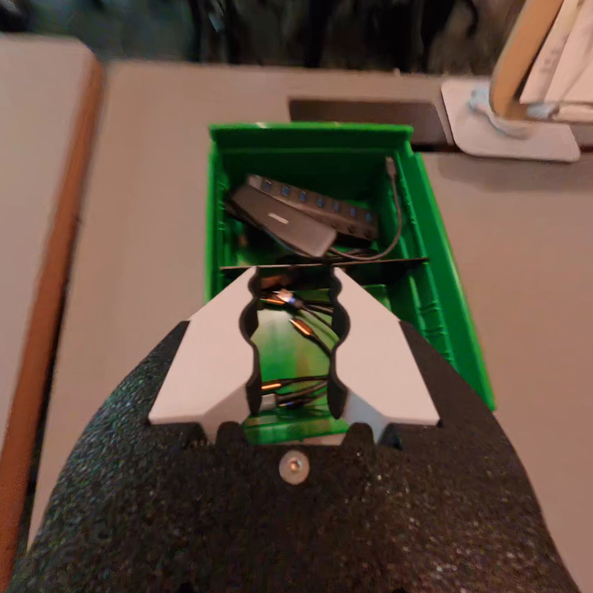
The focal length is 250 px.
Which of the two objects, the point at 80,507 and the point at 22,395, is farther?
the point at 22,395

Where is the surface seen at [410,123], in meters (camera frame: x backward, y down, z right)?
(-0.410, -0.285, 0.189)

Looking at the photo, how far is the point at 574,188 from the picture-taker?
401 mm

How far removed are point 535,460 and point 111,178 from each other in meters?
0.611

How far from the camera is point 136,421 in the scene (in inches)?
2.43

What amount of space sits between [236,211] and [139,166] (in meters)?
0.190

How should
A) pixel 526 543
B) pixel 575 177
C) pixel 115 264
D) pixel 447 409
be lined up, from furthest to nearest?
pixel 575 177 > pixel 115 264 > pixel 447 409 > pixel 526 543

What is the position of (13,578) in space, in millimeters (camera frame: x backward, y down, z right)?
(-211, 238, -239)

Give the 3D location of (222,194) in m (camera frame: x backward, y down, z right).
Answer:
(-0.254, -0.104, -0.076)

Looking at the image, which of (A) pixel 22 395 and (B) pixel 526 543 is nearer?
(B) pixel 526 543

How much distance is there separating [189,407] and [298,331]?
0.227 meters

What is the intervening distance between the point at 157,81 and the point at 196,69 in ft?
0.215

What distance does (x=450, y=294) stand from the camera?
0.719 feet

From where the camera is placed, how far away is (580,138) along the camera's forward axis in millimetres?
438

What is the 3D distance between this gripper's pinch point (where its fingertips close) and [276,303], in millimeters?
128

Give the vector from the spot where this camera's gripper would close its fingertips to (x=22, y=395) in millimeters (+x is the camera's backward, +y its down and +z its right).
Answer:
(-78, 106, -254)

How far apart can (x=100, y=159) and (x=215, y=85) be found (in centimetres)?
21.1

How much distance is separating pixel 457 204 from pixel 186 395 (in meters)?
0.435

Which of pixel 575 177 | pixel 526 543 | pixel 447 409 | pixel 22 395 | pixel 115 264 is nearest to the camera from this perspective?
pixel 526 543

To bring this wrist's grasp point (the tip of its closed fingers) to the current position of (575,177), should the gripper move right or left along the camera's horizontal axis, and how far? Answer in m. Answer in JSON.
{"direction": "right", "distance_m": 0.459}

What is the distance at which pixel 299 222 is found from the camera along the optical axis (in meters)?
0.249

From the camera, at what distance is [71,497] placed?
0.049m

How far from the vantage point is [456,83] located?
1.457ft

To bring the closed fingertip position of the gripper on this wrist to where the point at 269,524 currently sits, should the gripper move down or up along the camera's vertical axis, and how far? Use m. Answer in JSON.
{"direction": "down", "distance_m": 0.054}

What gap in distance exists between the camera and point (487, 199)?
0.377 metres

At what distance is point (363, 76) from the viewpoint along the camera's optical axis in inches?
17.08

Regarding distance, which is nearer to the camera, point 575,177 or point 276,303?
point 276,303
